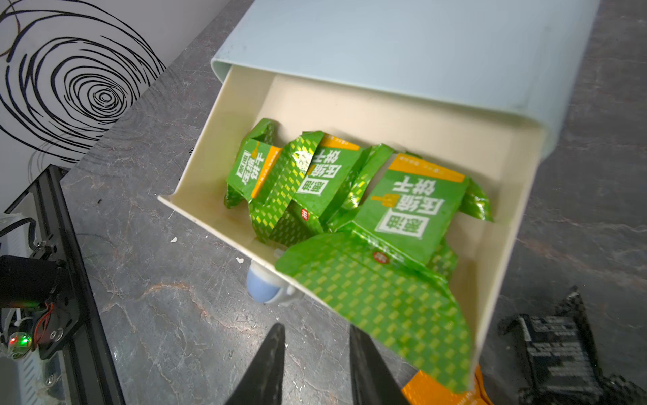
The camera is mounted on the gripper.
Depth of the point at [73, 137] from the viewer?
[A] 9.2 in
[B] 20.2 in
B
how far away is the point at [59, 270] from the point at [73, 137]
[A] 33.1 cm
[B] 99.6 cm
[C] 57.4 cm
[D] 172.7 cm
A
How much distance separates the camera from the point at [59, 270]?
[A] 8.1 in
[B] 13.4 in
B
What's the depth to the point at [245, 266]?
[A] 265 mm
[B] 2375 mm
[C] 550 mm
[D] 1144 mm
A
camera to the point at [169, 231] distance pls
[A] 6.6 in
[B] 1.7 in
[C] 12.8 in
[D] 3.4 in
C
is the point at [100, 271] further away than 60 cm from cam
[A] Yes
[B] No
B
